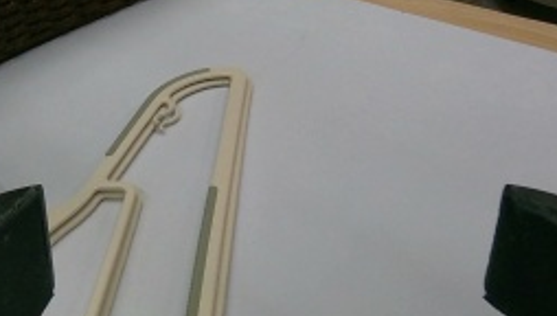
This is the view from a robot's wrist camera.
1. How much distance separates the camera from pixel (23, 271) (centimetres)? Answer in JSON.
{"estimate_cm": 8}
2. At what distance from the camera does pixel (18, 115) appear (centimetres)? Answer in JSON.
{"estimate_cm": 35}
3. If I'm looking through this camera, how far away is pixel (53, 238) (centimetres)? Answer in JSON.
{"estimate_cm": 25}
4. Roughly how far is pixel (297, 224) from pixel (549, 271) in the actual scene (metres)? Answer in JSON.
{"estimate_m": 0.19}
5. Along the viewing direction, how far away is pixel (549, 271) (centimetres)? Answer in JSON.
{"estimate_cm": 8}
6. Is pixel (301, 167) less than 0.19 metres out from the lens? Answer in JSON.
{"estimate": false}
